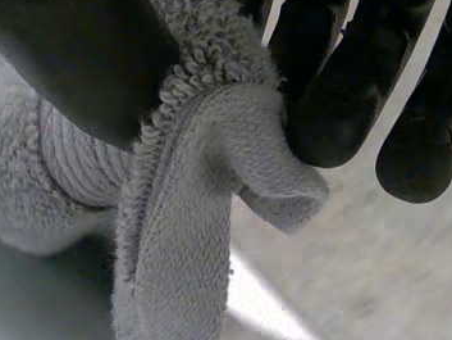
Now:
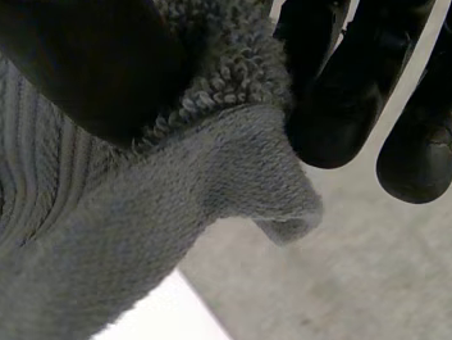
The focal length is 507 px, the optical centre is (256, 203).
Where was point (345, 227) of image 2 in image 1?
out of view
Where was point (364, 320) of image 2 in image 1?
out of view
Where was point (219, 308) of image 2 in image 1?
out of view
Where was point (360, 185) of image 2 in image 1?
out of view
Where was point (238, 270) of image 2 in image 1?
out of view
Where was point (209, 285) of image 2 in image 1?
out of view
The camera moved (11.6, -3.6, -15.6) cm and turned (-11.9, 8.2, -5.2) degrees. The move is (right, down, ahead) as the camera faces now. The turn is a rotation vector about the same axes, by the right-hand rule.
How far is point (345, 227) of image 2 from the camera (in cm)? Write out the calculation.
Same point in image 1: out of view, so can't triangulate
Estimated depth: about 68.2 cm
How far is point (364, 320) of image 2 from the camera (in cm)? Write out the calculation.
Same point in image 1: out of view, so can't triangulate
Estimated depth: about 68.2 cm
